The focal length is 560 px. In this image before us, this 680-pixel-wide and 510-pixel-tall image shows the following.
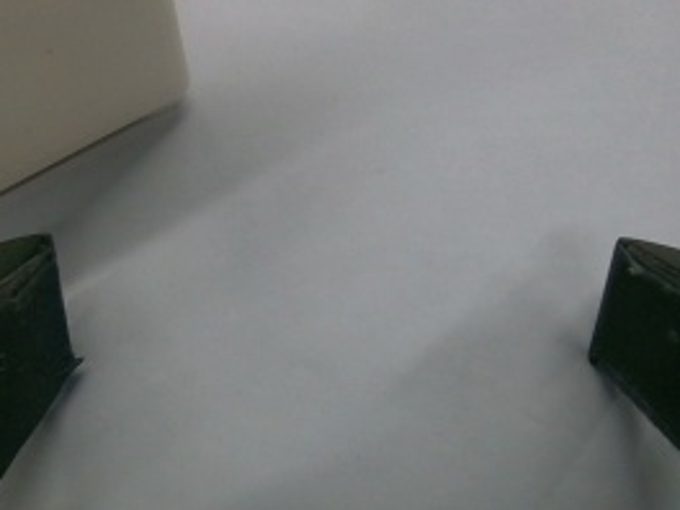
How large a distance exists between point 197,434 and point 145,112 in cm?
6.4

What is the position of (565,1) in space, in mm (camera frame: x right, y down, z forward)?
(54, -62, 142)

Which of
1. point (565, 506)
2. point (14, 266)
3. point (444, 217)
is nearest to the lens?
point (14, 266)

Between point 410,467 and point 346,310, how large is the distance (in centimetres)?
2.9

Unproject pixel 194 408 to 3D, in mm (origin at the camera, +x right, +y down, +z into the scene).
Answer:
(-24, 26, 91)

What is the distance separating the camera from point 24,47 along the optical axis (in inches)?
3.32

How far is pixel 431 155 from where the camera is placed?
0.12m

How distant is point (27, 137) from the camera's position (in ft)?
0.32

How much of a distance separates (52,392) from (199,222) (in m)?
0.04

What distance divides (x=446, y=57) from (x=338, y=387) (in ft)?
0.26

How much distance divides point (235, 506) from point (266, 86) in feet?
0.28

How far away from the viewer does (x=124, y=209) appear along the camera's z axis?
10.5 centimetres

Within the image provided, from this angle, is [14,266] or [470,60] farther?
[470,60]

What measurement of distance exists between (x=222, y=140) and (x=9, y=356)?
62 millimetres

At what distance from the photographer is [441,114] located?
123 mm

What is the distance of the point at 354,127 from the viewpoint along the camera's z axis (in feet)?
0.39

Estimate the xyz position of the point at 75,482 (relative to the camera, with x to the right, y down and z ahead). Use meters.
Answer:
(-0.042, 0.036, 0.084)

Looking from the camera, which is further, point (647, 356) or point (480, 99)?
point (480, 99)

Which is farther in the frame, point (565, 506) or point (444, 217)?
point (444, 217)

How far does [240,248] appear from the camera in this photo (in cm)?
10.5

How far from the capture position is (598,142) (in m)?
0.12

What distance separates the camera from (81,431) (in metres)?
0.09

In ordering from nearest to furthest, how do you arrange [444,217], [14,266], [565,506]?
[14,266], [565,506], [444,217]
